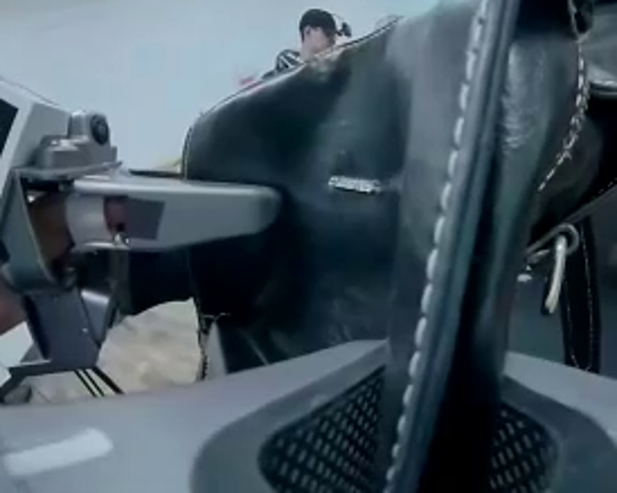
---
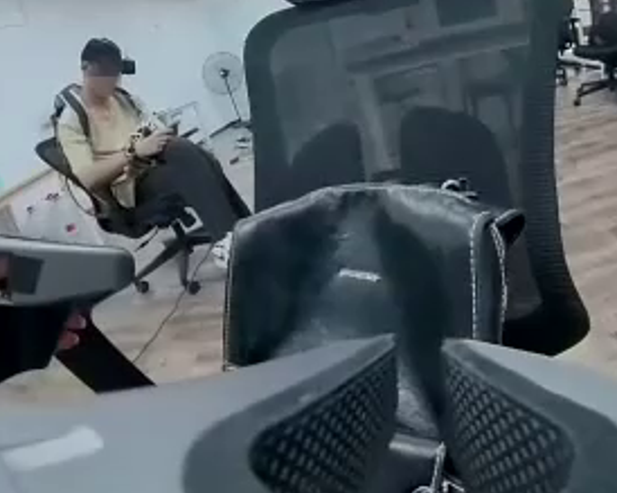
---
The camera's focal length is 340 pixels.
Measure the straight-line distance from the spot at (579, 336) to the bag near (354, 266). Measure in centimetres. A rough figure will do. approximately 32 cm
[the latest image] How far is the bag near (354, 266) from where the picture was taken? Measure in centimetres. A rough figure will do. approximately 24 cm
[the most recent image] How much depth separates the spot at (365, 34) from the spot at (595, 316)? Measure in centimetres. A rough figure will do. approximately 30 cm
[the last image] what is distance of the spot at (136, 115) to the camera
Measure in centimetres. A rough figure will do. approximately 160 cm
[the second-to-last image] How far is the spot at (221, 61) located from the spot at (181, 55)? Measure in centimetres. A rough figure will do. approximately 46 cm
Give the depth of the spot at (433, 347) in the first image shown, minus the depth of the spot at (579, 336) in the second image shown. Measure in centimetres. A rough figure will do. -26 cm
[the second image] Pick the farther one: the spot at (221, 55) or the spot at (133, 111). the spot at (221, 55)
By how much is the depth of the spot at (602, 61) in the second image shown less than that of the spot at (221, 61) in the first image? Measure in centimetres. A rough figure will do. 182 cm
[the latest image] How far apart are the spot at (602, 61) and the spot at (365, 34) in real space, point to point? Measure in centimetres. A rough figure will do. approximately 268 cm
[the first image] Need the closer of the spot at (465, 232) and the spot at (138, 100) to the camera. the spot at (465, 232)
